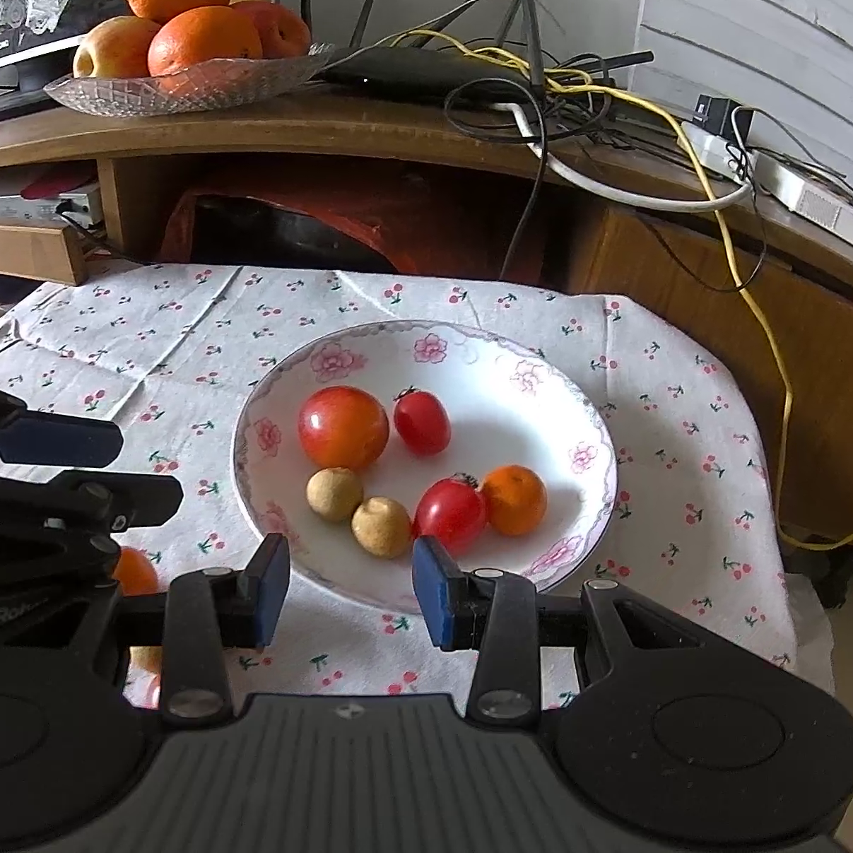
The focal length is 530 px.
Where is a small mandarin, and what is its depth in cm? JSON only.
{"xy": [514, 499], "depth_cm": 21.9}
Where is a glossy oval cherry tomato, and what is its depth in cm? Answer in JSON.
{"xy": [450, 511], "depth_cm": 21.3}
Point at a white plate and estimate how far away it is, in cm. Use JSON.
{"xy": [586, 457], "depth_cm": 24.4}
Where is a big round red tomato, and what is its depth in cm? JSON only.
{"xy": [342, 427], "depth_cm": 23.7}
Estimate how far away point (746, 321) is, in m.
0.30
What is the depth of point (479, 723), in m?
0.05
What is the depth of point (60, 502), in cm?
11.4
